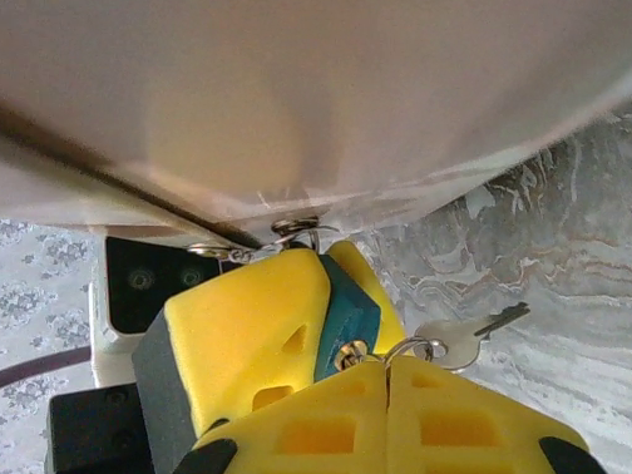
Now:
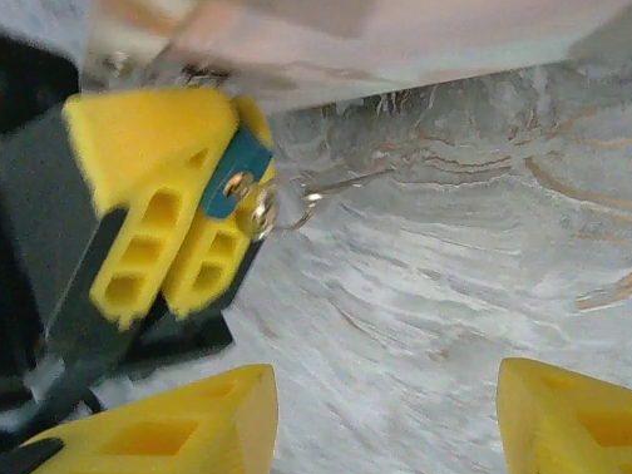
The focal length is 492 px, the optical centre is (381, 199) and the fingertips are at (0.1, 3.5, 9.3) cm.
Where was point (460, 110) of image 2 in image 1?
[614, 200]
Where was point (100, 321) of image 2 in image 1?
out of view
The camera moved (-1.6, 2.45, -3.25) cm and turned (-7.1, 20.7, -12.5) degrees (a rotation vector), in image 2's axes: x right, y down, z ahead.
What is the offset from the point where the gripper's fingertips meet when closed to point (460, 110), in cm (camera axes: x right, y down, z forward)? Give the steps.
In image 1: (614, 200)
Lens distortion: small
Corrected for the turn = (614, 200) rotated by (7.1, -20.7, 12.5) degrees = (424, 169)
Parallax in y = 169 - 110 = 59 px
Pixels from centre = 169 - 199 = -30 px
Depth = (focal length * move down - pixels from centre * move ahead) / parallax = (492 * 2.45 - (-30) * (-3.25)) / 59 = (1205.4 - 97.5) / 59 = 1107.9 / 59 = 18.8 cm
Right of the camera = (x - centre x) * depth / focal length = (460 - 381) * 18.8 / 492 = 3.0 cm
Down from the camera = (y - centre y) * depth / focal length = (110 - 199) * 18.8 / 492 = -3.4 cm
From the fingertips = (right, down, depth) - fingertips = (3.0, -3.4, 18.8) - (0.1, 3.5, 9.3) = (2.9, -6.9, 9.5) cm
If I closed now, would that point be between the fingertips? no
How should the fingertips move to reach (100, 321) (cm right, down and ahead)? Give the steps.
In image 1: out of view, so can't triangulate
Depth ~ 12.5 cm
Right of the camera = (x - centre x) * depth / focal length = (100 - 381) * 12.5 / 492 = -7.1 cm
Down from the camera = (y - centre y) * depth / focal length = (321 - 199) * 12.5 / 492 = 3.1 cm
From the fingertips = (right, down, depth) - fingertips = (-7.1, 3.1, 12.5) - (0.1, 3.5, 9.3) = (-7.2, -0.4, 3.2) cm
If I closed now, would that point be between the fingertips? no
